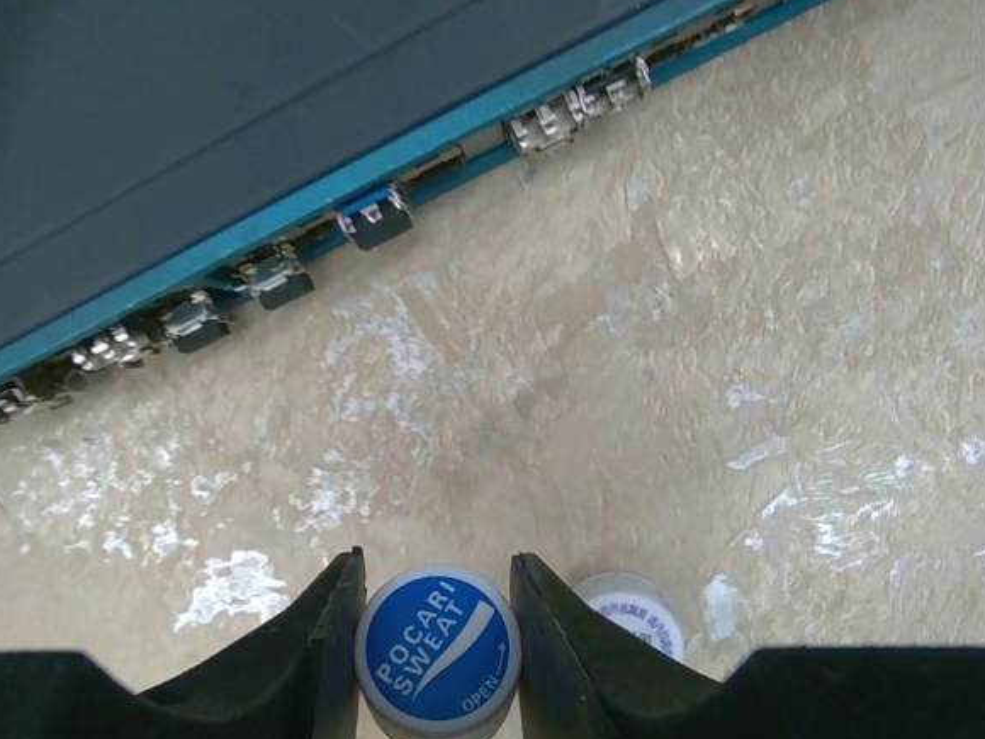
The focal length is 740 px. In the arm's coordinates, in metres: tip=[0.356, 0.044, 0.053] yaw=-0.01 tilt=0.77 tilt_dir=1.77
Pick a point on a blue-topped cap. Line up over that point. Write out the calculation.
Blue-topped cap: pixel (440, 656)
Where the gripper would land: (439, 584)
Gap right in the image ≈ 0.007 m
Gap up in the image ≈ -0.003 m
Image right, in the arm's axes = (cos(yaw), sin(yaw)) = (cos(-0.01), sin(-0.01)) = (1.000, -0.010)
Image up, in the arm's axes = (-sin(yaw), cos(yaw)) = (0.010, 1.000)
Move = gap right · image right + gap up · image up = 0.007 · (1.000, -0.010) + (-0.003) · (0.010, 1.000) = (0.007, -0.003) m
New position = tip + move = (0.356, 0.044) + (0.007, -0.003) = (0.363, 0.041) m
Distance to move = √(0.007² + (-0.003)²) = 0.008 m
Already lined up (within 0.02 m)? 0.008 < 0.02, so yes
